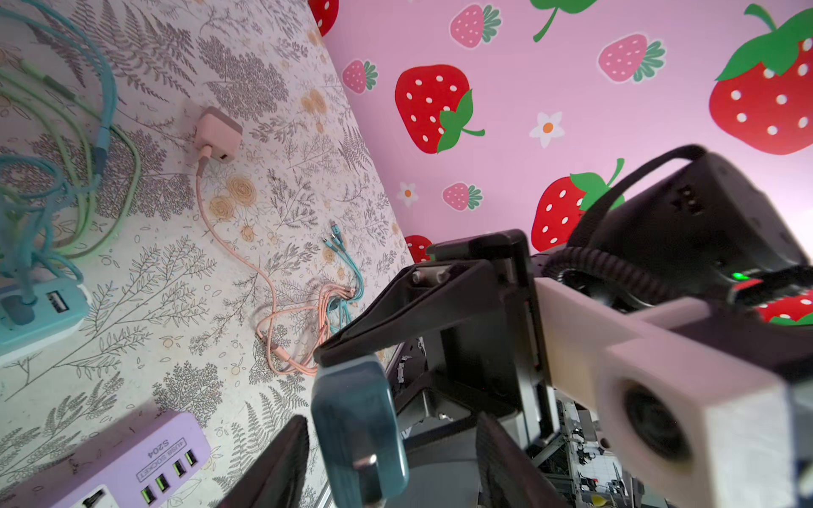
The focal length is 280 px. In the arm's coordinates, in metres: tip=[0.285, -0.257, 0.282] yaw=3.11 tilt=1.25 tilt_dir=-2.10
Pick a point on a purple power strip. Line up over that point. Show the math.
Purple power strip: pixel (134, 479)
Spot straight below the gripper: (395, 424)
Error right in the image ≈ 0.009 m (measured parallel to the ground, though from here the point appears left of the landing spot)
Error up in the image ≈ -0.029 m
Image right, in the arm's axes = (cos(yaw), sin(yaw)) = (cos(3.11), sin(3.11)) = (-1.000, 0.032)
Image up, in the arm's axes = (-sin(yaw), cos(yaw)) = (-0.032, -1.000)
Move = error right × image right + error up × image up = 0.009 × (-1.000, 0.032) + (-0.029) × (-0.032, -1.000) = (-0.008, 0.029) m
Goal = tip + move = (0.285, -0.257) + (-0.008, 0.029) = (0.277, -0.228) m
Distance to move = √((-0.008)² + 0.029²) = 0.030 m
Already lined up (within 0.02 m)? 0.030 ≥ 0.02, so no
